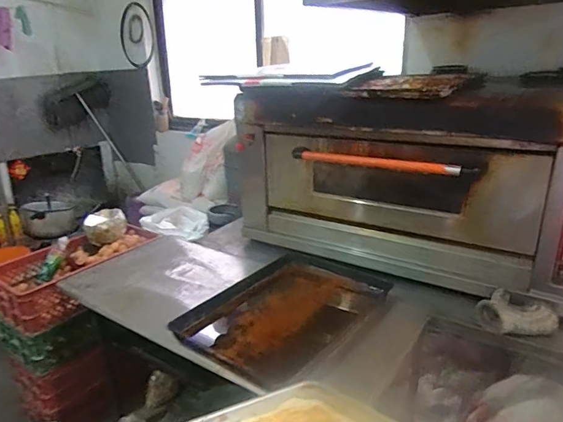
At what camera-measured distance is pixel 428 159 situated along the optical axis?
142.7 centimetres

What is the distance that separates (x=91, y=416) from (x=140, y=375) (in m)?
0.241

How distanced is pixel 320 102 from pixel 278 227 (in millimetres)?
601

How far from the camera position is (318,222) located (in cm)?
181.1

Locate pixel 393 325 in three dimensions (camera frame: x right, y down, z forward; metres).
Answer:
(0.326, 0.336, 1.298)

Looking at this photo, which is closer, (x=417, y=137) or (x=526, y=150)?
(x=526, y=150)

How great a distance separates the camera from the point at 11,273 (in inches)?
64.13

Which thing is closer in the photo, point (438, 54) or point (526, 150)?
point (526, 150)

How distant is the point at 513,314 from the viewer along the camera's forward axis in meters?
1.245

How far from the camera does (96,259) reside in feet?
5.928

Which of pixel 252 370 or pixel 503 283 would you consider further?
pixel 503 283

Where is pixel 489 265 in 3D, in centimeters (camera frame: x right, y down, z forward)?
(65.3, 17.2, 142.0)

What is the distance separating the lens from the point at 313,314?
1296 millimetres

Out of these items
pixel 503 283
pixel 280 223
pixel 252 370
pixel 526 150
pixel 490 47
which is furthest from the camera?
pixel 490 47

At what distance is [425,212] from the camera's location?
150.0cm

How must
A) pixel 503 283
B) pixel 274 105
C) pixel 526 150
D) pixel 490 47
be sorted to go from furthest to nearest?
1. pixel 490 47
2. pixel 274 105
3. pixel 503 283
4. pixel 526 150

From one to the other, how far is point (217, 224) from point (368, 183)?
0.872m

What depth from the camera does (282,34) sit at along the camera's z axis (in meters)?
2.669

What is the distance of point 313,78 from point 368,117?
222 mm

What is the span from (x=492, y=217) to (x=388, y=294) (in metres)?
0.394

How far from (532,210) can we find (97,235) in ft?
5.433

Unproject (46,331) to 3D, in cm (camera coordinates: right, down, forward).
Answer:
(-88.7, 45.5, 157.1)

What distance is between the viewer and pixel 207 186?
2.809m
